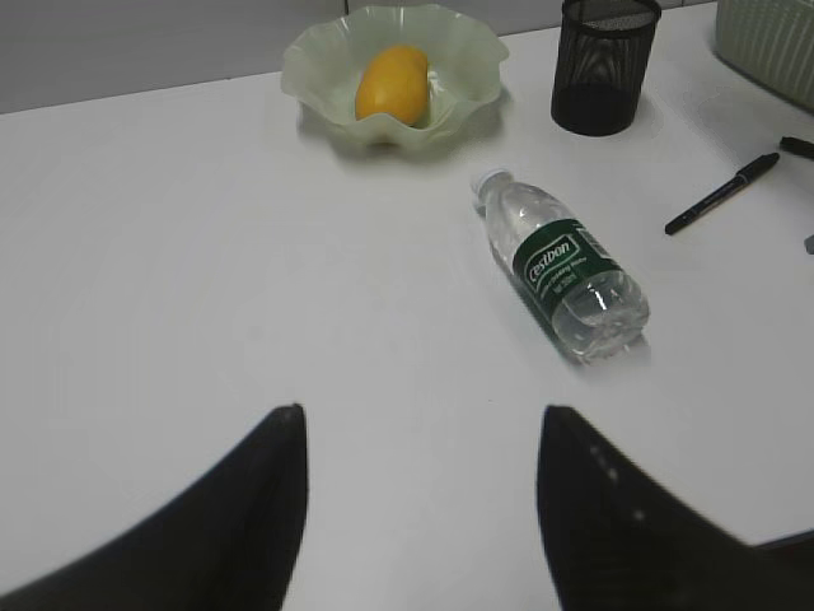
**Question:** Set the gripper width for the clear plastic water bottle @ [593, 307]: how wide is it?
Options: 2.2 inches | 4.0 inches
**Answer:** 2.2 inches

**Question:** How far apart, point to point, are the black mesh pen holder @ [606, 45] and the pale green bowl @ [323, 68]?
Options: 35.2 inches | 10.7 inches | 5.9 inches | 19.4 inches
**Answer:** 10.7 inches

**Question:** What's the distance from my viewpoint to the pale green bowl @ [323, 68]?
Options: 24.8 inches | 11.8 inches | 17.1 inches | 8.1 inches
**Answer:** 24.8 inches

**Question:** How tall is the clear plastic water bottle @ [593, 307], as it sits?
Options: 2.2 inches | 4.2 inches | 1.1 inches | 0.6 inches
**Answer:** 2.2 inches

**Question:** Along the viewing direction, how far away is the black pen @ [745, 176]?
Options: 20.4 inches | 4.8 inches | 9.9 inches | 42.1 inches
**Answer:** 20.4 inches

